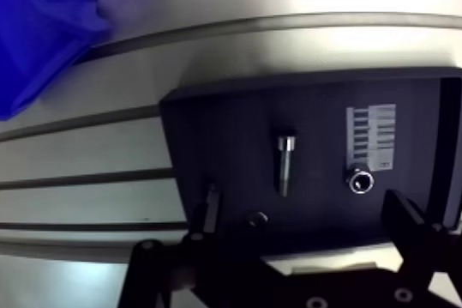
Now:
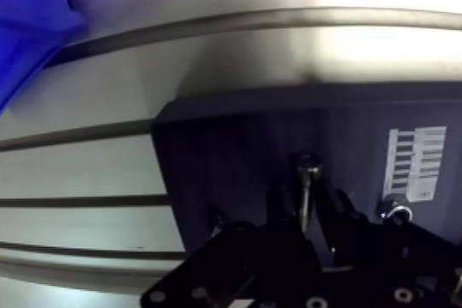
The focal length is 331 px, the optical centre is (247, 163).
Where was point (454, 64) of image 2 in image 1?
[400, 54]
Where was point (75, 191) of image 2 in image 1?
[92, 169]
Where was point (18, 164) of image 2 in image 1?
[42, 147]
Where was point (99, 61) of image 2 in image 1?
[118, 58]
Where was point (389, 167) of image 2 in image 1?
[350, 140]
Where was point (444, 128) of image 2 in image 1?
[394, 105]
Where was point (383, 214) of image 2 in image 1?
[347, 180]
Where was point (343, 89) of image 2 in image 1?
[307, 76]
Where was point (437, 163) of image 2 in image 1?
[392, 136]
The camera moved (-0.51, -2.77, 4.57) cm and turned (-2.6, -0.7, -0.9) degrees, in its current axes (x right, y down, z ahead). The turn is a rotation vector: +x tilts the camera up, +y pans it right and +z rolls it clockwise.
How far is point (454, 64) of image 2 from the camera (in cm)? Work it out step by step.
Same point in image 1: (400, 54)
Lens distortion: too large to triangulate
Estimated depth ≈ 14.7 cm
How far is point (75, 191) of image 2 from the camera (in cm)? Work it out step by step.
Same point in image 1: (92, 169)
Lens distortion: too large to triangulate
Estimated depth ≈ 20.3 cm
